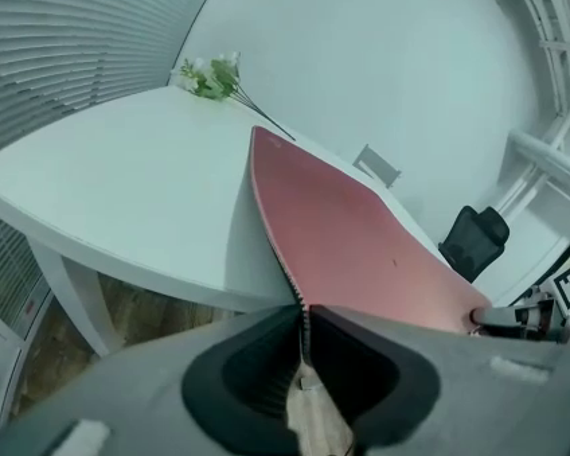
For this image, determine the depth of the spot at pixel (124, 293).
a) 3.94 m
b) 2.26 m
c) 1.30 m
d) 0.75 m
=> d)
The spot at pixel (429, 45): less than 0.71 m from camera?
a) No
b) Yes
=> a)
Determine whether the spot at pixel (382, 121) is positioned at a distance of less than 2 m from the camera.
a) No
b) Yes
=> b)
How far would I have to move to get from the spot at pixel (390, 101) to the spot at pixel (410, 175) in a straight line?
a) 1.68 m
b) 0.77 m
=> b)
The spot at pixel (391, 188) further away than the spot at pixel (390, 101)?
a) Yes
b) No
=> a)
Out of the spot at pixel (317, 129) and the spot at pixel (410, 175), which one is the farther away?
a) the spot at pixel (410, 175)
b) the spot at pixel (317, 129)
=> a)
